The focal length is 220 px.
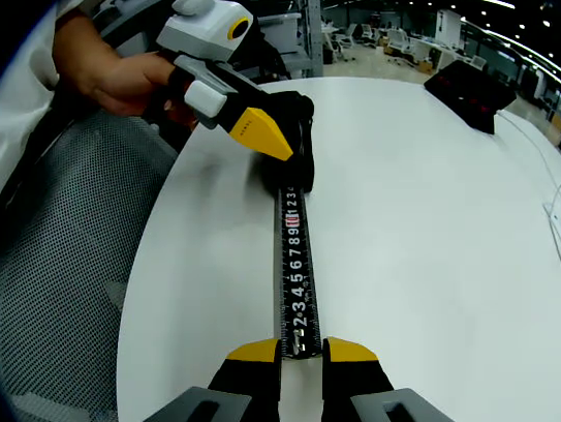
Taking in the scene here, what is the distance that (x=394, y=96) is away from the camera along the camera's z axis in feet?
1.15

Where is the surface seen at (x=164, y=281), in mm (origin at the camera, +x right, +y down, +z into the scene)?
(-106, 61, 171)

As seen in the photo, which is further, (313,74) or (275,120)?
(313,74)

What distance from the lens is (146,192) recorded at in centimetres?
27.1

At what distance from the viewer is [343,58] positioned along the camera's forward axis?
2.97 metres

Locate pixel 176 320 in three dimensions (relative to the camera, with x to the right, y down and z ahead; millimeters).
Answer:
(-88, 86, 147)

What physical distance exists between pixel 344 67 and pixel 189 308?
3397mm

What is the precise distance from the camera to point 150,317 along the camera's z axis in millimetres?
150

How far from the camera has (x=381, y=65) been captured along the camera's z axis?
266.3 cm

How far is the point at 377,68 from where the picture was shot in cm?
253.2

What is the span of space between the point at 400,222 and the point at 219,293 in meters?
0.17

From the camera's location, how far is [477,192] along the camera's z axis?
0.18 meters

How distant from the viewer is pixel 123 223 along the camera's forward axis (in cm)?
22.6

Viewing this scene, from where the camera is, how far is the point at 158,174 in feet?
0.96

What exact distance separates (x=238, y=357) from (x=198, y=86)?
0.586 feet

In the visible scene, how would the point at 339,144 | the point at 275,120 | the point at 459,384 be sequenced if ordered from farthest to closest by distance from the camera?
1. the point at 339,144
2. the point at 275,120
3. the point at 459,384

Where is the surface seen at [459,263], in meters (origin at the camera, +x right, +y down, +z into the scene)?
(0.155, 0.043, 0.140)

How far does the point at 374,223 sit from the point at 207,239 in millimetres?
151

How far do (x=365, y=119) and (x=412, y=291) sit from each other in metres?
0.26

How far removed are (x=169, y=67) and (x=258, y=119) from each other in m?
0.11

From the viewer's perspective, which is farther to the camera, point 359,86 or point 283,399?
point 359,86

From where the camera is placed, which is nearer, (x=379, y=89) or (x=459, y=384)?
(x=459, y=384)

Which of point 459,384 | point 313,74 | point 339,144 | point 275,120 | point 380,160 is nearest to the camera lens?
point 459,384
